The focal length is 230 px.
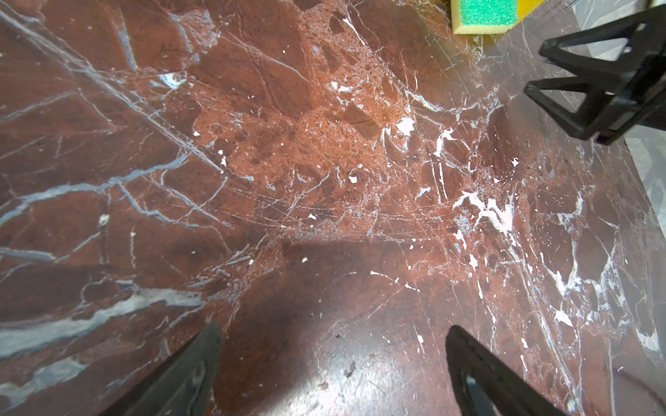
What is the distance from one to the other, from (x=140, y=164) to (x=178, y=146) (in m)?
0.020

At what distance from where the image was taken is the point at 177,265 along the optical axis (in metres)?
0.115

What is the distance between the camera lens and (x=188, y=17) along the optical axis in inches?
5.76

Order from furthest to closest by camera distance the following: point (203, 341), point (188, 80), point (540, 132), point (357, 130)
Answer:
point (540, 132)
point (357, 130)
point (188, 80)
point (203, 341)

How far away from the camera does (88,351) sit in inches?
3.78

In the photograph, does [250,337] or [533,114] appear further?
[533,114]

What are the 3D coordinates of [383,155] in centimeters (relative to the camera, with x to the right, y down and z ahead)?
(4.2, -3.9, 18.7)

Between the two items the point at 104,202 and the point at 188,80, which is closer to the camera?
the point at 104,202

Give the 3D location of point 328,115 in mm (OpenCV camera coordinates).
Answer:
(-2, -64, 174)

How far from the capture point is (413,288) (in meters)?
0.169

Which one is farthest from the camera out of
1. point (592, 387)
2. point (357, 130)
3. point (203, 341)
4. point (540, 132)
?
point (540, 132)

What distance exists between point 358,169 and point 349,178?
1.1cm

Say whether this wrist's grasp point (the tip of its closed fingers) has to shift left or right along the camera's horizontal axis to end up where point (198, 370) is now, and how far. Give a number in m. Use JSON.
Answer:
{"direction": "left", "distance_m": 0.047}

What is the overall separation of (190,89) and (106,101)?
1.56 inches

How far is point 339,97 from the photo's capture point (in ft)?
0.596

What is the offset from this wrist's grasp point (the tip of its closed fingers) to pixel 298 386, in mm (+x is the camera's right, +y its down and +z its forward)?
(-17, 39, 29)

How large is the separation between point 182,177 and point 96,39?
8.2 centimetres

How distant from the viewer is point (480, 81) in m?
0.276

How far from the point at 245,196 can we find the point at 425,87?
0.199 m

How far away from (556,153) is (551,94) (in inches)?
4.15

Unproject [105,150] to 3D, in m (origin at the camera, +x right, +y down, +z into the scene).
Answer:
(-0.110, -0.026, 0.114)

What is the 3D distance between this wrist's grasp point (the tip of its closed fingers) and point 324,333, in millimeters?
45

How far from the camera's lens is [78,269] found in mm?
100

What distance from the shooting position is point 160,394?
6.5 centimetres

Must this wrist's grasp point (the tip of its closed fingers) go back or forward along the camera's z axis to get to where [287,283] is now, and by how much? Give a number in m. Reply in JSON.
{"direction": "forward", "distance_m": 0.039}

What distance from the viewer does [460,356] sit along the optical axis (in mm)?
84
